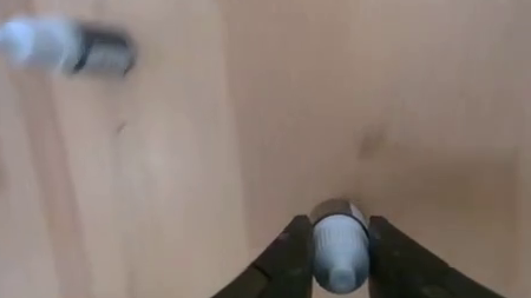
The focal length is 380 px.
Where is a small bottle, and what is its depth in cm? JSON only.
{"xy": [65, 46], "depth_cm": 13.6}
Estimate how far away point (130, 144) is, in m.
0.174
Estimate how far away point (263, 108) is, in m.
0.145
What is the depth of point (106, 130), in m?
0.178
